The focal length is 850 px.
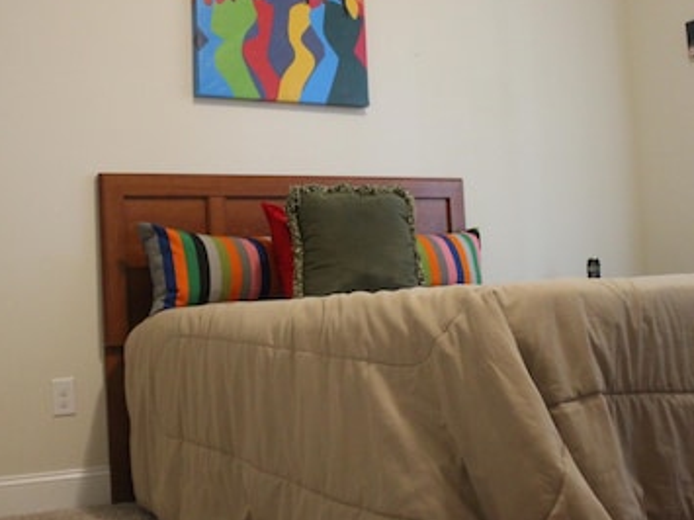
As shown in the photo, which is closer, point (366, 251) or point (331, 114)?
point (366, 251)

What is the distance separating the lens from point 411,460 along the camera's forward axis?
129 centimetres

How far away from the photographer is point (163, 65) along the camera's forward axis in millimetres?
2668

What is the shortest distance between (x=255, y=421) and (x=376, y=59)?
5.69ft

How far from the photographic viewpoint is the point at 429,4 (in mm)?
3197

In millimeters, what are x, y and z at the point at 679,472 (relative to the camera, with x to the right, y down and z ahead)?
(519, 332, 1382)

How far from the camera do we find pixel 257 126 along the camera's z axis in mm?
2819

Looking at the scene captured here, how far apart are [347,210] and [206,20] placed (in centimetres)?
81

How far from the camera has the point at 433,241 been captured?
8.97 feet

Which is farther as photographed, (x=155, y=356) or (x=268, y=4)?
(x=268, y=4)

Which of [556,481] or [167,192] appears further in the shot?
[167,192]

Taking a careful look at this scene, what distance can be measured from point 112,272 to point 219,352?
772 mm

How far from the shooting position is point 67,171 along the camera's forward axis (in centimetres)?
250

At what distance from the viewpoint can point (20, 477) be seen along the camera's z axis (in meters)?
2.39

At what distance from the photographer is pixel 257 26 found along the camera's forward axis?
279 cm

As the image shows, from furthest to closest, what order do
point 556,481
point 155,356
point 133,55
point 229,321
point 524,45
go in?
1. point 524,45
2. point 133,55
3. point 155,356
4. point 229,321
5. point 556,481

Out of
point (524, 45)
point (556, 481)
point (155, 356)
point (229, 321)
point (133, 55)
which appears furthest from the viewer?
point (524, 45)

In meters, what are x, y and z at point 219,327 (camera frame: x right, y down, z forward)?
(-0.29, 0.15, 1.90)

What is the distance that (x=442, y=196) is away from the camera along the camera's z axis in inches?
123

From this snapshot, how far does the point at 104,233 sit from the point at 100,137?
0.99 feet

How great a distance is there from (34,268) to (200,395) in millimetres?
812

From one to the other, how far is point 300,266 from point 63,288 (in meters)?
0.72

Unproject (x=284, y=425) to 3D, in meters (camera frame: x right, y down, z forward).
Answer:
(-0.12, 0.31, 1.61)
